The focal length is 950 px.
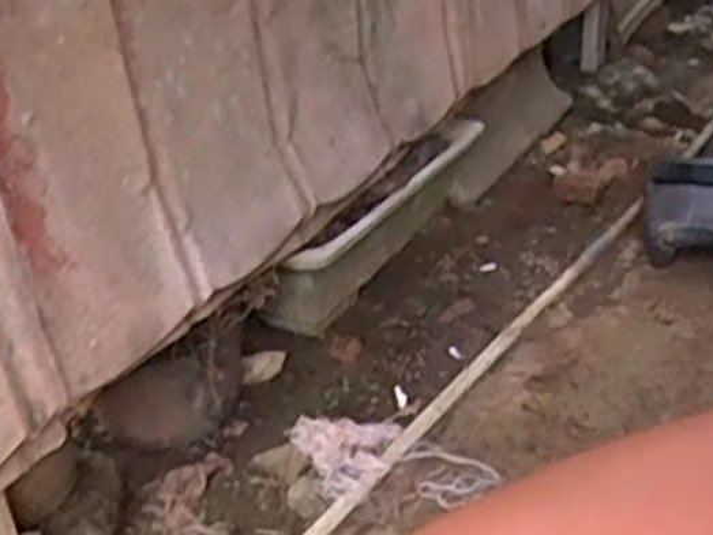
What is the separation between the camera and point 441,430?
1.15 meters

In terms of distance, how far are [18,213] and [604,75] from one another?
1506mm

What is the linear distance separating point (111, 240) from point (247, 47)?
0.27 metres

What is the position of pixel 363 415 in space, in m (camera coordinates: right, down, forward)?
(0.009, 0.189, 1.213)

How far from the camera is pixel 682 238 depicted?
135.9cm

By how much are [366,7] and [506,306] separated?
1.592ft

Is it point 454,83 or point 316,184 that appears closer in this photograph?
point 316,184

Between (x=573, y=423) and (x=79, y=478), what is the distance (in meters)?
0.58

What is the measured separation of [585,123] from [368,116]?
832mm

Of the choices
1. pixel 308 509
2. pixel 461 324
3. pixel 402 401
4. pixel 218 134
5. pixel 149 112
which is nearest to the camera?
pixel 149 112

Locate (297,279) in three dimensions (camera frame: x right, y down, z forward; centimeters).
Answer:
(-7.8, 1.6, 127.6)

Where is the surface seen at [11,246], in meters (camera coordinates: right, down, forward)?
(-0.263, -0.016, 0.736)

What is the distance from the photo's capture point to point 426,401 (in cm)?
120.5

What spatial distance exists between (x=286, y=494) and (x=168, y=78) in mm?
492

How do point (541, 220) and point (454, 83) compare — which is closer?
point (454, 83)

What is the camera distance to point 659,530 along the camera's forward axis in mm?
272

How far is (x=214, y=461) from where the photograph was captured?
3.675 feet

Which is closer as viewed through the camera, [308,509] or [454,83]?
[308,509]

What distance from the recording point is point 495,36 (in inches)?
57.34

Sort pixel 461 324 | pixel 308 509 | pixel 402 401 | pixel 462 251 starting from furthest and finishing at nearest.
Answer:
pixel 462 251
pixel 461 324
pixel 402 401
pixel 308 509

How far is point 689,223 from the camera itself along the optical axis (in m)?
1.36

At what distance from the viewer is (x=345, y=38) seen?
1.13 metres

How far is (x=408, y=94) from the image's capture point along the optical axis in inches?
49.03
